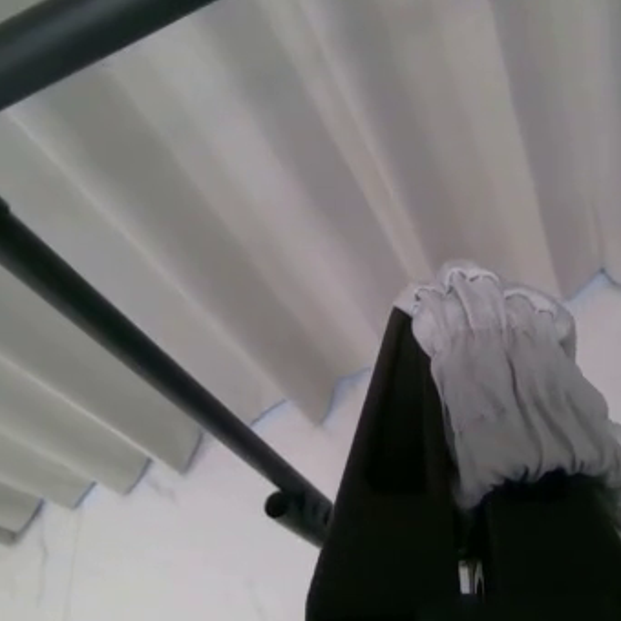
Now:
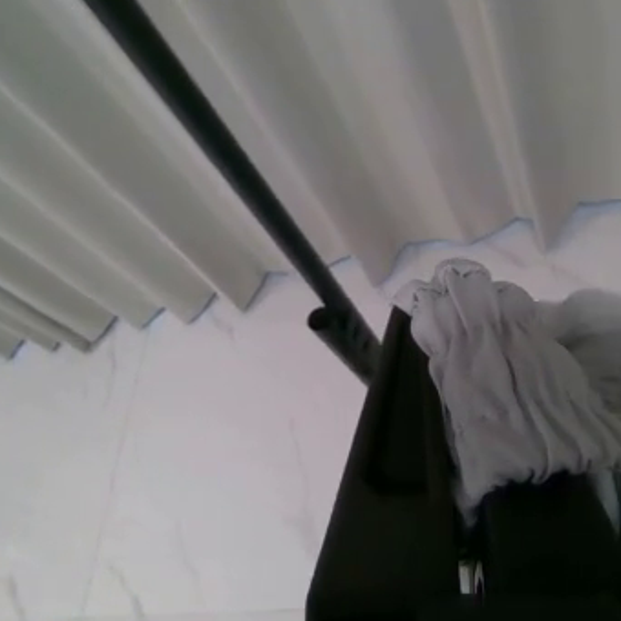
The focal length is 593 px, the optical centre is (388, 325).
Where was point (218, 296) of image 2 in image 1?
[153, 461]
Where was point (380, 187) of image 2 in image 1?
[306, 327]
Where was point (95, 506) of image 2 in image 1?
out of view
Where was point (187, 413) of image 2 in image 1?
[132, 595]
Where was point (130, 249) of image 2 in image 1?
[54, 428]
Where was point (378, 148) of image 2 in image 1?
[300, 293]
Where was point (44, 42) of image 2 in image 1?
out of view
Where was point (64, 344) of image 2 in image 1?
out of view
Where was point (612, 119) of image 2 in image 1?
[512, 237]
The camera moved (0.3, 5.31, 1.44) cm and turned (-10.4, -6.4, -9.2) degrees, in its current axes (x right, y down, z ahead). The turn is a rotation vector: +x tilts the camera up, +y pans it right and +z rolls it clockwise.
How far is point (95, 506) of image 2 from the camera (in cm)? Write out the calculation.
Same point in image 1: out of view, so can't triangulate
Depth ≈ 145.7 cm
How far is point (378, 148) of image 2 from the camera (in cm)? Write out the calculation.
Same point in image 1: (300, 293)
Lens distortion: small
Corrected for the turn = (300, 293) rotated by (10.4, 6.4, 9.2) degrees = (380, 175)
Disparity in y = 175 − 148 = 27 px
Pixels from centre = 175 − 325 = -150 px
Depth = (focal length × move down − pixels from centre × move ahead) / disparity = (593 × 5.31 − (-150) × 1.44) / 27 = (3148.83 − (-216)) / 27 = 3364.83 / 27 = 124.6 cm
